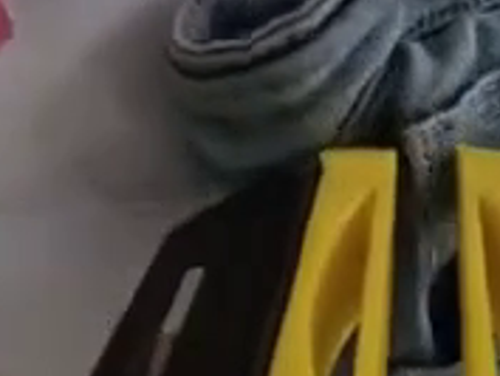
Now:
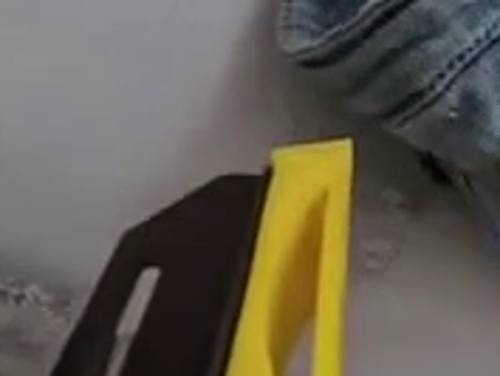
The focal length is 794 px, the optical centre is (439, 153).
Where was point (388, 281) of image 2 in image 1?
out of view
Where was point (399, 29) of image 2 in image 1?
moved
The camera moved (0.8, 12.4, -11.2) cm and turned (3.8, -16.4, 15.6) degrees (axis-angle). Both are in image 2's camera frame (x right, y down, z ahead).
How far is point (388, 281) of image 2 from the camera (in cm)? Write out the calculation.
Same point in image 1: out of view, so can't triangulate
Estimated depth ≈ 25.4 cm
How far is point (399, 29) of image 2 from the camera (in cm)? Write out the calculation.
Same point in image 1: it moved, so can't triangulate
Estimated depth ≈ 23.5 cm
